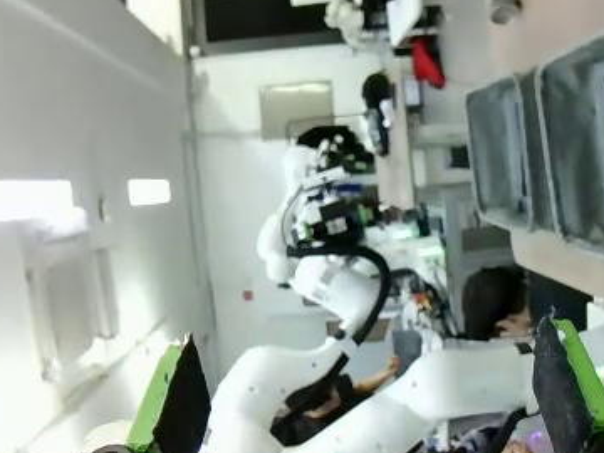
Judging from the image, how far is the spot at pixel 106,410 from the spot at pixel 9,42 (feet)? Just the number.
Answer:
6.8
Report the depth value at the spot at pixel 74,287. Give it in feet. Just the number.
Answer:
10.5
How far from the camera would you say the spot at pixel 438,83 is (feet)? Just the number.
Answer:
17.4
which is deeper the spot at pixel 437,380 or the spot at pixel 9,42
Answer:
spot at pixel 9,42
